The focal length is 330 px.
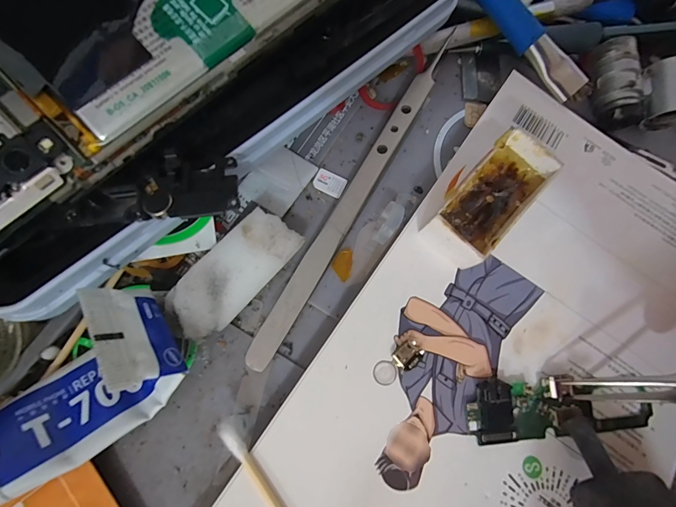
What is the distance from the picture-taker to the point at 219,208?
9.0 cm

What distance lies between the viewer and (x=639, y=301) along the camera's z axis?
0.124m

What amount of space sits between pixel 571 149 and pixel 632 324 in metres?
0.072

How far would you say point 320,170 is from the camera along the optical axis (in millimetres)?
135

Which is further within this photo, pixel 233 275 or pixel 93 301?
pixel 233 275

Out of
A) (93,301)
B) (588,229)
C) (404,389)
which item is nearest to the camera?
(93,301)

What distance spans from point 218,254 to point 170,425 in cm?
5.6

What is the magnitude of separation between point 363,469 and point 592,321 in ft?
0.311

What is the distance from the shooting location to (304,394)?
104mm

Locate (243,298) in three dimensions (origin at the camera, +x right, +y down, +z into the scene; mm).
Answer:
(-31, 15, 108)

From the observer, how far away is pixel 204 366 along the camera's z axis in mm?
111

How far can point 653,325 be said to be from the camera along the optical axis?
12.2 centimetres

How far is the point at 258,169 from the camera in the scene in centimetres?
11.6

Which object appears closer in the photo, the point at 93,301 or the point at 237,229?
the point at 93,301

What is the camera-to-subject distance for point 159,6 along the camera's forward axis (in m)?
0.094

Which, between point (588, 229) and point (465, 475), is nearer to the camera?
point (465, 475)

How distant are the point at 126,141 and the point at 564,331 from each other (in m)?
0.151

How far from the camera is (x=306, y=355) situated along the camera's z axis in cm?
11.7

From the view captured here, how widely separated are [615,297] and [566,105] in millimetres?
82

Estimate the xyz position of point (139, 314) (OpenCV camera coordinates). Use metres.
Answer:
(-0.055, 0.017, 0.092)

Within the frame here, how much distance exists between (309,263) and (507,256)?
0.240 ft

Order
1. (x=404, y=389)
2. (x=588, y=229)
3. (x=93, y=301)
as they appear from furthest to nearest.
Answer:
(x=588, y=229) → (x=404, y=389) → (x=93, y=301)

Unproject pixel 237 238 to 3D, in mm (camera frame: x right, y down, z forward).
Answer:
(-33, -5, 109)
